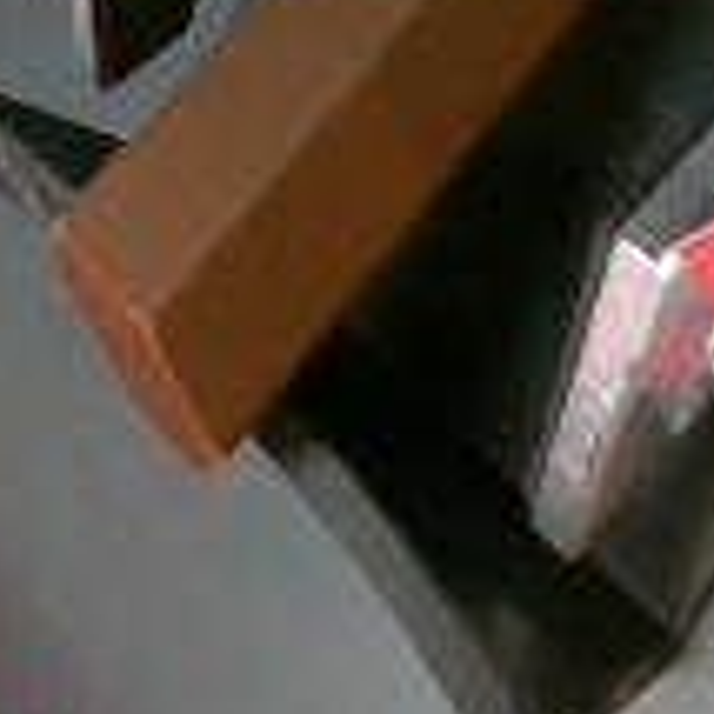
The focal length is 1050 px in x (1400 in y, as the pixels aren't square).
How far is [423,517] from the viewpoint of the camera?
13.8cm

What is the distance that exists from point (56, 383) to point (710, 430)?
5.65 inches

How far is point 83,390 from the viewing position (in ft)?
0.768

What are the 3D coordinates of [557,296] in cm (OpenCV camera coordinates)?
(3.3, -0.7, 17.6)

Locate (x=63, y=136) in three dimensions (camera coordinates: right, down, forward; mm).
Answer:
(-50, -28, 175)

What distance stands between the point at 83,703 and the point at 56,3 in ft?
0.400

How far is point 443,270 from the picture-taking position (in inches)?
7.32

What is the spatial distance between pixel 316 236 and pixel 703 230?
0.144ft

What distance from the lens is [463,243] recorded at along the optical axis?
0.606ft

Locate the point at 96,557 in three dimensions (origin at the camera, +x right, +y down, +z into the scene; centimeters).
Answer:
(-5.9, 3.4, 23.0)

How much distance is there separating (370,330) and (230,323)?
74mm

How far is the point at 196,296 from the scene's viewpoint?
11.7cm

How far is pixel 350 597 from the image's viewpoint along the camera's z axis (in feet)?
0.656

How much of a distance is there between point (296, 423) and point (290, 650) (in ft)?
0.248

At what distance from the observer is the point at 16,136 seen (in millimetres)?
160

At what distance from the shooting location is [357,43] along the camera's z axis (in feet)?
0.419

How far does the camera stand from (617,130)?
173mm
